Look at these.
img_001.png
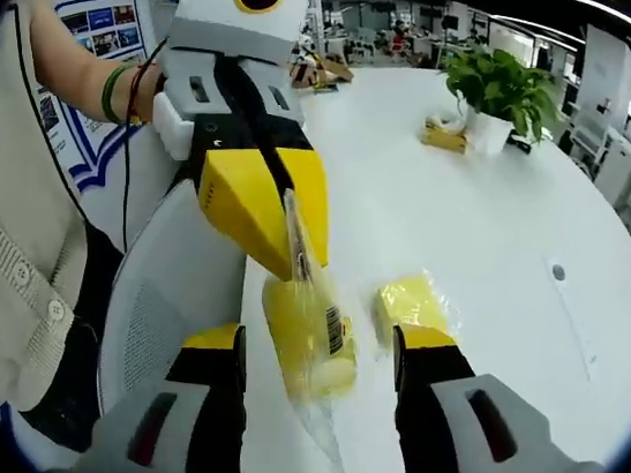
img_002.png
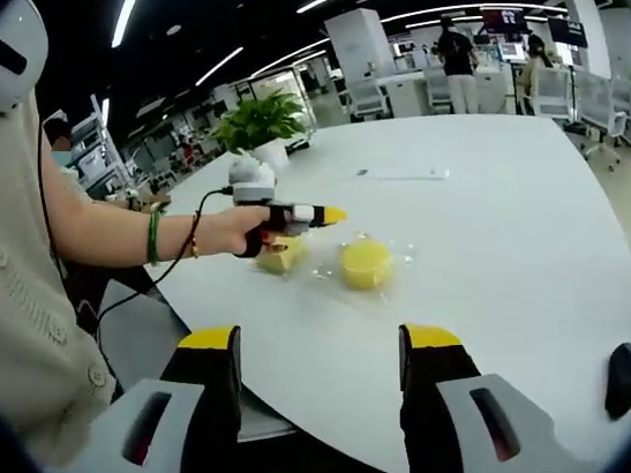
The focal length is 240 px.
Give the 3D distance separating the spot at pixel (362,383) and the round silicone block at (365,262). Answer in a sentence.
That's roughly 6.9in.
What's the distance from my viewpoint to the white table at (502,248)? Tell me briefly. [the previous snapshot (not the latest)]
14.4in or so.
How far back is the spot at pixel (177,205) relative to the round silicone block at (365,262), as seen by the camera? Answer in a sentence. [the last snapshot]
I'd say 34.7in.
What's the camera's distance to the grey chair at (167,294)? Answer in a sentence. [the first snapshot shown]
It's about 11.5in away.
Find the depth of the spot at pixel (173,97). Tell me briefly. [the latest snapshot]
182.6in.
